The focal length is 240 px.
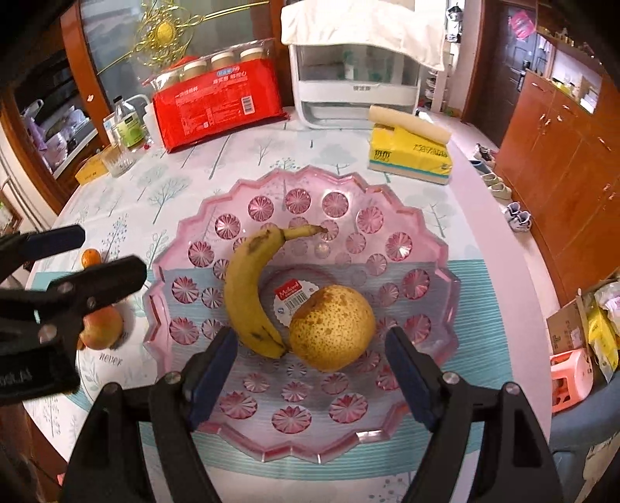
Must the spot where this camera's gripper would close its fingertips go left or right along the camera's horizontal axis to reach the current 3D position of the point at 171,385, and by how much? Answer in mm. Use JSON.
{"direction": "left", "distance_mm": 51}

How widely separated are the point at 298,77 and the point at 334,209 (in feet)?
0.981

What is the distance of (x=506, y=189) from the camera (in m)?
1.321

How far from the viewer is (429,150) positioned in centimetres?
30.4

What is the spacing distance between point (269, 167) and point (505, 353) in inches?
17.37

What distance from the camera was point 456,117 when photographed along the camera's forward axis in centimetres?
220.1

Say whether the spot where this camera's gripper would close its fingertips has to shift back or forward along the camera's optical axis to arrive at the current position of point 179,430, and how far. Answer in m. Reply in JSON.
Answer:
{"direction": "back", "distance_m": 0.081}

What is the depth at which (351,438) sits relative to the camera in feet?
0.396

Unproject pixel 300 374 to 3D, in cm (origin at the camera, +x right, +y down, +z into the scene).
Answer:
(-0.9, 9.5, 19.2)

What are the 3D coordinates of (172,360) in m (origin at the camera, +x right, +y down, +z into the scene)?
(-0.113, 0.077, 0.158)

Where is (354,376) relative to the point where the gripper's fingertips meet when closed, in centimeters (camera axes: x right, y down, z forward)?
(3.5, 5.5, 4.9)

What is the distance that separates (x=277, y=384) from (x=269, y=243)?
136 millimetres

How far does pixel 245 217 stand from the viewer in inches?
10.18

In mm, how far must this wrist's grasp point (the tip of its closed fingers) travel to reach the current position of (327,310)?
43

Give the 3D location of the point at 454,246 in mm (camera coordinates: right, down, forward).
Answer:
(191, -27, 273)

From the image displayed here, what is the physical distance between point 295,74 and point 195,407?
0.484 meters

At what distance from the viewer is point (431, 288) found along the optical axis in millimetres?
187

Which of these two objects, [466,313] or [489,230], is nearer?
[466,313]

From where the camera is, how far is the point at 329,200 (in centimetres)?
26.0

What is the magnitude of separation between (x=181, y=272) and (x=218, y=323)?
63mm

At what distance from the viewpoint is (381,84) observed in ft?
1.087

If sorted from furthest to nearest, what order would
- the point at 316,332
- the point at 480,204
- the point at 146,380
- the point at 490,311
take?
1. the point at 480,204
2. the point at 490,311
3. the point at 146,380
4. the point at 316,332

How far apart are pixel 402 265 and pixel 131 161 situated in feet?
2.256

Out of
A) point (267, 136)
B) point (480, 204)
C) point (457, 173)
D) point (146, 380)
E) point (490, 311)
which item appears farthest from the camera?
point (267, 136)

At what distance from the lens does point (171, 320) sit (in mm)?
184

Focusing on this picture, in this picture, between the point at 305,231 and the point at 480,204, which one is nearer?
the point at 305,231

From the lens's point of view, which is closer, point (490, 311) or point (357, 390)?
point (357, 390)
